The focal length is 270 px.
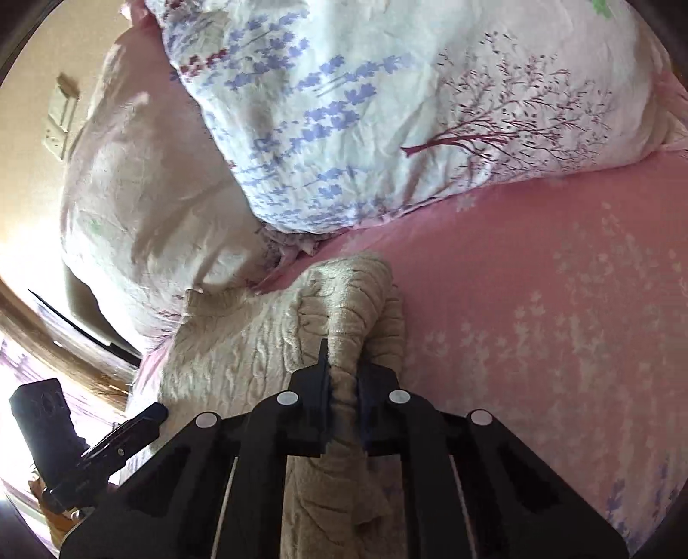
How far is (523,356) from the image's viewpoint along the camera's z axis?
4.09 inches

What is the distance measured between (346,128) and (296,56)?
0.175 ft

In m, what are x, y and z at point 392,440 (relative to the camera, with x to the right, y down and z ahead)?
(0.015, 0.047, 0.066)

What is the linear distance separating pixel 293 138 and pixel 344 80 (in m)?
0.05

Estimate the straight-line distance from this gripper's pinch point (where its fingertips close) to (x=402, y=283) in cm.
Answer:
6.7

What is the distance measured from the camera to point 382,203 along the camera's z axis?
0.18 metres

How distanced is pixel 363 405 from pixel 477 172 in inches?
5.58

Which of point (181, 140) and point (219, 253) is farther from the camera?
point (219, 253)

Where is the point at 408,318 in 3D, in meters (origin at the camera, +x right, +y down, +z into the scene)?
(0.040, 0.024, 0.157)

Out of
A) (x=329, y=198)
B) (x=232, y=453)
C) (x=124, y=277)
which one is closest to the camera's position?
(x=232, y=453)

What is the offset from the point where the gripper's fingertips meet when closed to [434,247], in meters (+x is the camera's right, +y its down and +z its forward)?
(0.060, -0.058, 0.039)

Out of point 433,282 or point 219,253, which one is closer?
point 433,282

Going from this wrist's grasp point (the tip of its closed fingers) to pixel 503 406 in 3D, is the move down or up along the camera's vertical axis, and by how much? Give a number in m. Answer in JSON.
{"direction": "down", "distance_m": 0.025}

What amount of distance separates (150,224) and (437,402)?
0.883ft

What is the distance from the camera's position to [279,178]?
173mm

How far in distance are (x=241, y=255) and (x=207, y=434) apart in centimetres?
19.3

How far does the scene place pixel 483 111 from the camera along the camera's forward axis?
0.10 m

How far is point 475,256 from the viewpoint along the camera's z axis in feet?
0.48

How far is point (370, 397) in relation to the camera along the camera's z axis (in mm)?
81

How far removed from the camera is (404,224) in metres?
0.19

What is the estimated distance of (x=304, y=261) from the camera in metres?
0.24

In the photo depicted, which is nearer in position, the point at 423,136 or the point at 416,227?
the point at 423,136

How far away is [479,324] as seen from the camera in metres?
0.13

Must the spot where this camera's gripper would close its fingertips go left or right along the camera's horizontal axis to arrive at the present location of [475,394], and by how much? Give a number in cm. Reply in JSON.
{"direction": "right", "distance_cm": 6.5}

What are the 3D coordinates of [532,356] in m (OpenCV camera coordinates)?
(0.092, 0.038, 0.101)

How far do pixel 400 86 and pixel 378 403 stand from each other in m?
0.14

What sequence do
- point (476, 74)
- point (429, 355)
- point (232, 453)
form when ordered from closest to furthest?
point (232, 453), point (476, 74), point (429, 355)
